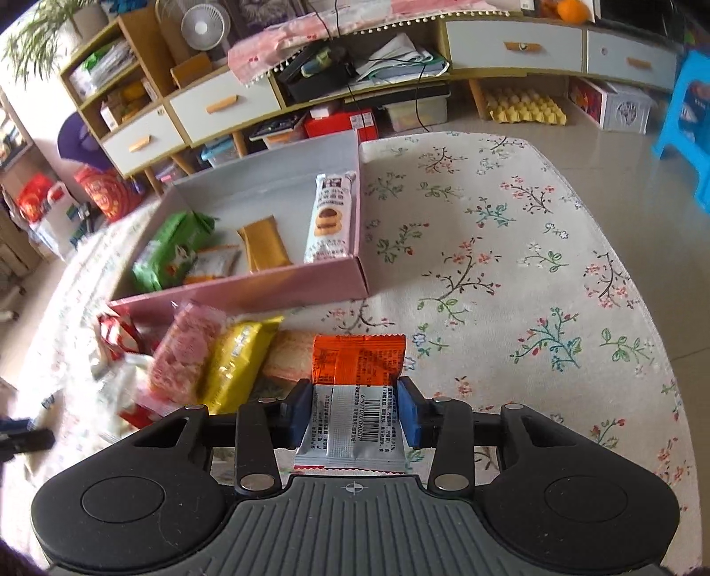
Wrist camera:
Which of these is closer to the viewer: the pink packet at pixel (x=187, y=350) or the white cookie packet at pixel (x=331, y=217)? The pink packet
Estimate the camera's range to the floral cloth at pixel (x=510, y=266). 0.229 metres
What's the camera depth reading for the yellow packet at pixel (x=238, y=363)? 0.201 metres
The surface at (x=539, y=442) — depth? 0.070 metres
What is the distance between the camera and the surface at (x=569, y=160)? 0.757 metres
